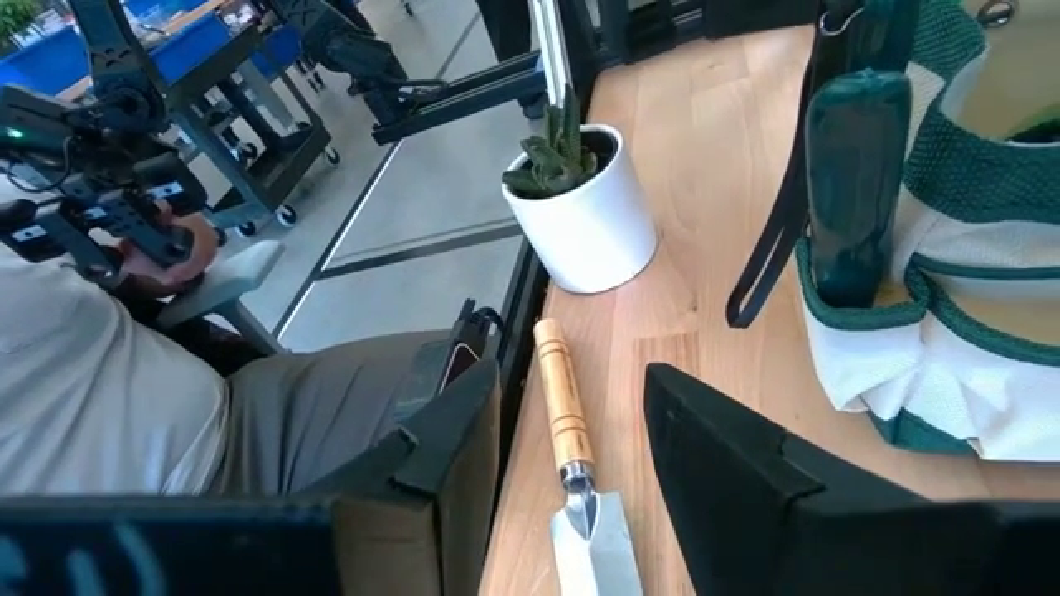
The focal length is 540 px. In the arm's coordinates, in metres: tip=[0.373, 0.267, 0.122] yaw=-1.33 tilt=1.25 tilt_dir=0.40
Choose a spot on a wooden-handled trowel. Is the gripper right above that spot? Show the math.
Wooden-handled trowel: pixel (572, 447)
Where the gripper would land: below the picture
Gap right in the picture: about -0.046 m
Gap up in the picture: about 0.068 m
Picture right, in the arm's axes = (cos(yaw), sin(yaw)) = (cos(-1.33), sin(-1.33)) = (0.238, -0.971)
Picture up, in the arm's axes = (-sin(yaw), cos(yaw)) = (0.971, 0.238)
Move = gap right * picture right + gap up * picture up = -0.046 * (0.238, -0.971) + 0.068 * (0.971, 0.238) = (0.055, 0.061) m
Goal = tip + move = (0.373, 0.267) + (0.055, 0.061) = (0.428, 0.328) m
Length of the move = sqrt(0.055^2 + 0.061^2) = 0.082 m
Lined up (within 0.02 m)? 0.082 >= 0.02, so no
